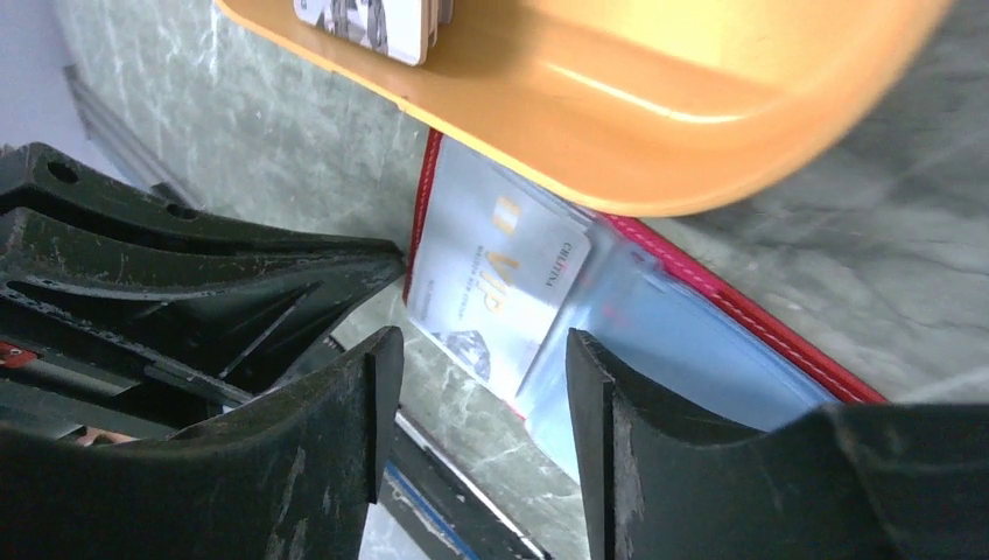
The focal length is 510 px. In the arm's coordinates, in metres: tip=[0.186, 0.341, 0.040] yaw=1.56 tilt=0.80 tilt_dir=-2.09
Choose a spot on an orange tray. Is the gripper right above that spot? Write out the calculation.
Orange tray: at (653, 104)
Spot straight below the gripper: (531, 311)
Gap right in the picture ≈ 0.028 m
Gap up in the picture ≈ 0.067 m
Picture right, in the arm's axes = (cos(yaw), sin(yaw)) = (cos(1.56), sin(1.56)) = (0.011, 1.000)
Picture up, in the arm's axes = (-sin(yaw), cos(yaw)) = (-1.000, 0.011)
Move = gap right × picture right + gap up × picture up = 0.028 × (0.011, 1.000) + 0.067 × (-1.000, 0.011) = (-0.067, 0.029) m
Goal = tip + move = (0.186, 0.341) + (-0.067, 0.029) = (0.119, 0.370) m
Length of the move = √((-0.067)² + 0.029²) = 0.073 m
Lined up (within 0.02 m)? 0.073 ≥ 0.02, so no
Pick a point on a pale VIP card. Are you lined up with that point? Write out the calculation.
Pale VIP card: at (503, 250)
Spot straight below the gripper: (531, 311)
Gap right in the picture ≈ -0.011 m
Gap up in the picture ≈ 0.019 m
Picture right, in the arm's axes = (cos(yaw), sin(yaw)) = (cos(1.56), sin(1.56)) = (0.011, 1.000)
Picture up, in the arm's axes = (-sin(yaw), cos(yaw)) = (-1.000, 0.011)
Move = gap right × picture right + gap up × picture up = -0.011 × (0.011, 1.000) + 0.019 × (-1.000, 0.011) = (-0.019, -0.011) m
Goal = tip + move = (0.186, 0.341) + (-0.019, -0.011) = (0.167, 0.330) m
Length of the move = √((-0.019)² + (-0.011)²) = 0.022 m
Lined up (within 0.02 m)? 0.022 ≥ 0.02, so no
